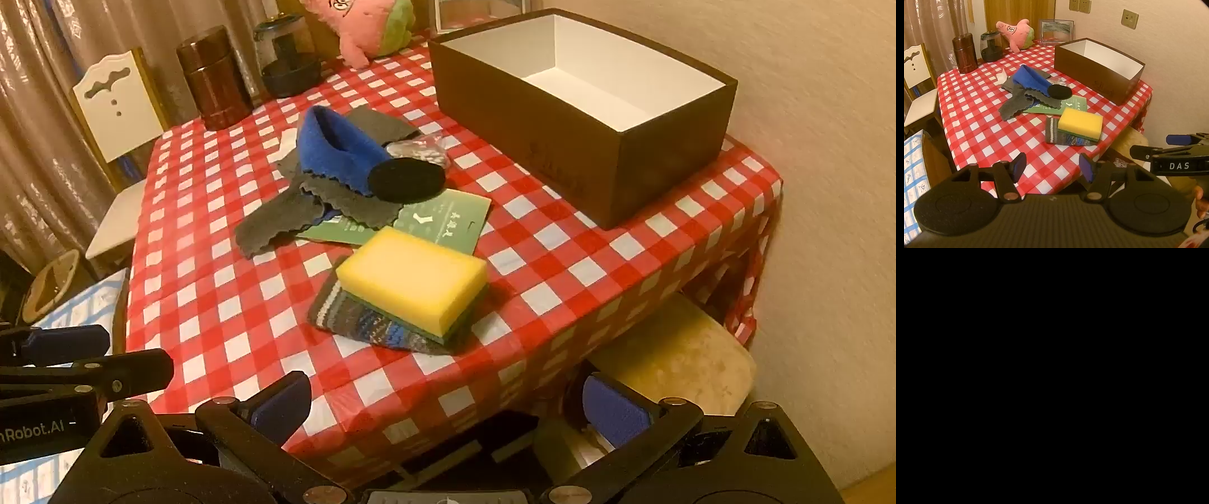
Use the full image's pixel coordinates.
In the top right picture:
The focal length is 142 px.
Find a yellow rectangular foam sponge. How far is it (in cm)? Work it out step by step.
Pixel: (1080, 123)
Edges: (1059, 119), (1101, 129)
Span in the image = √((1101 - 1059)² + (129 - 119)²) = 43 px
True span ≈ 11.1 cm
Depth = focal length × true span / span in the image = 142 × 11.1 / 43 = 36.7 cm
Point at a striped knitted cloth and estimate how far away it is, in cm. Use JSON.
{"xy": [1056, 134], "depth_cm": 36.7}
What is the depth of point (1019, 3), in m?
0.591
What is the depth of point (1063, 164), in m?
0.324
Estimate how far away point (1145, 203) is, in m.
0.046
